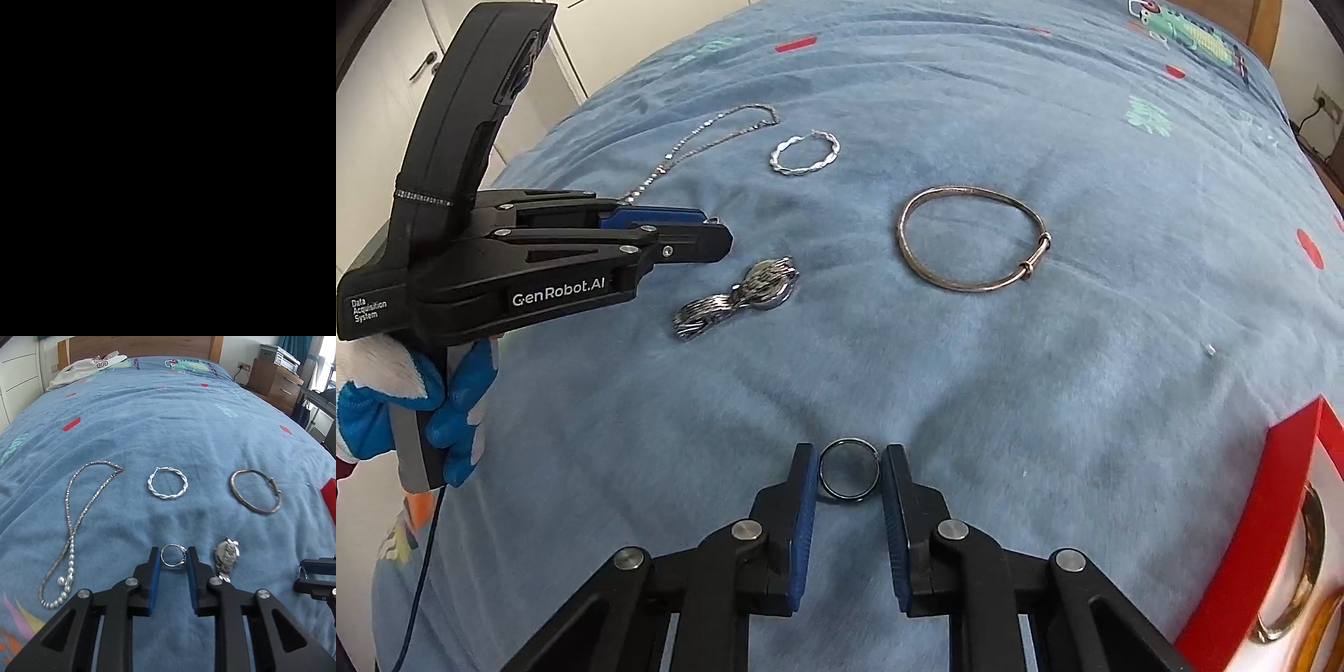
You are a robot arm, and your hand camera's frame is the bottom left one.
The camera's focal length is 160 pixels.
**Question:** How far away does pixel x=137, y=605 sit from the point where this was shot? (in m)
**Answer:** about 0.065 m

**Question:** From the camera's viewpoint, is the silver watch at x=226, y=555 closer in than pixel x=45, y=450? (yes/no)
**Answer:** yes

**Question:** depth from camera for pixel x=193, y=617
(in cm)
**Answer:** about 9.6 cm

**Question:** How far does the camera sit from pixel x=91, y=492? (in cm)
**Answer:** about 14.9 cm

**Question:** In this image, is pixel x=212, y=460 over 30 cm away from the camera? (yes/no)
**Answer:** no

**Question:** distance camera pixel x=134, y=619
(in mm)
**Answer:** about 92 mm

